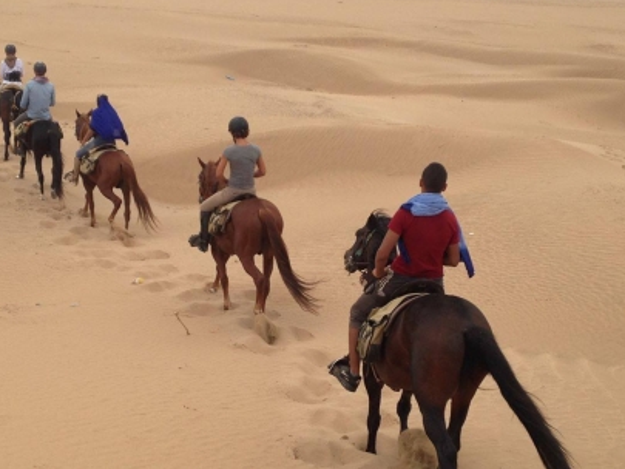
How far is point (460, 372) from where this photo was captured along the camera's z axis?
235 inches

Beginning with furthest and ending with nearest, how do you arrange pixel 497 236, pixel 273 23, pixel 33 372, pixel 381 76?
1. pixel 273 23
2. pixel 381 76
3. pixel 497 236
4. pixel 33 372

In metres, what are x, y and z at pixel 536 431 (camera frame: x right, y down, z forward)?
(1.46, 1.28, 5.81)

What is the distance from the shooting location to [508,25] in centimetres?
3819

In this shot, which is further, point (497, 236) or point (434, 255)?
point (497, 236)

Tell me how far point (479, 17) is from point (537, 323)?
1270 inches

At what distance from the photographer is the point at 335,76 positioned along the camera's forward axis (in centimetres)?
2516

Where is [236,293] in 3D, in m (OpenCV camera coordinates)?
(-0.97, 0.76, 11.16)

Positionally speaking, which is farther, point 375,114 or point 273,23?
point 273,23

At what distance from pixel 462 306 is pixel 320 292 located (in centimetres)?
528

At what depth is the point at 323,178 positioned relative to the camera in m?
16.5

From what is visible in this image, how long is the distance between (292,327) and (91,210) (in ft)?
16.7

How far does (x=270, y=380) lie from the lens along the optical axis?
8.58 m

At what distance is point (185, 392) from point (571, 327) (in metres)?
4.80

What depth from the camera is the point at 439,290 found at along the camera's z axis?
21.3ft

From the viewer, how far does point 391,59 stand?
28.5m

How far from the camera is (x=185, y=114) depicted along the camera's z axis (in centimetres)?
1925

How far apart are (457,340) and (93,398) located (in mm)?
3541

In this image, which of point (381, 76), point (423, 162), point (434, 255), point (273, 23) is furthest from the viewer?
point (273, 23)

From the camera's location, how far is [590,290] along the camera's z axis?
11.1 m

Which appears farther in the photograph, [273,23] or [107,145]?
[273,23]

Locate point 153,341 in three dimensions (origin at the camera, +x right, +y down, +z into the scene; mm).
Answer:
(-1734, 1165, 9480)

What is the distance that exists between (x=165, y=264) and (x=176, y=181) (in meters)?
4.41
